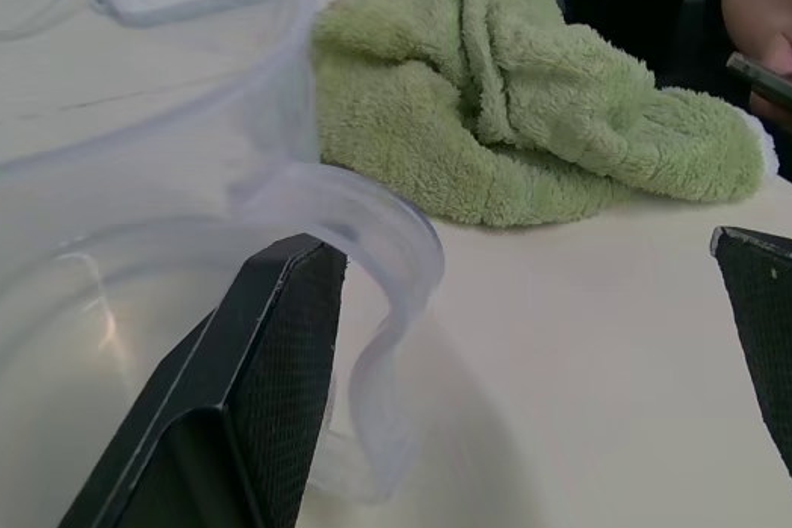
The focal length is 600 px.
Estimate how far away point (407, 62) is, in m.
0.22
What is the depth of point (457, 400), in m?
0.15
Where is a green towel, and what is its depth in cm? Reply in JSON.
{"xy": [528, 126], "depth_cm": 20.4}
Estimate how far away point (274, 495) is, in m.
0.07
